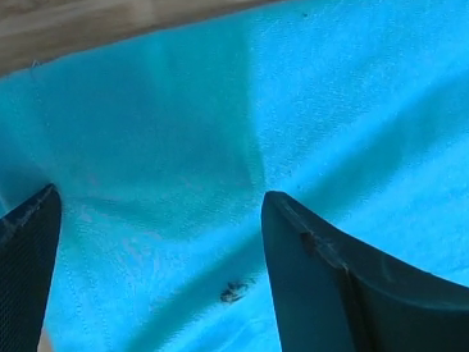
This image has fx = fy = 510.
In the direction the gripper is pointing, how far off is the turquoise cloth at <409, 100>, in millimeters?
Approximately 26 mm.
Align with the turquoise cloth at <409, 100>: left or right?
It's right for the turquoise cloth at <409, 100>.
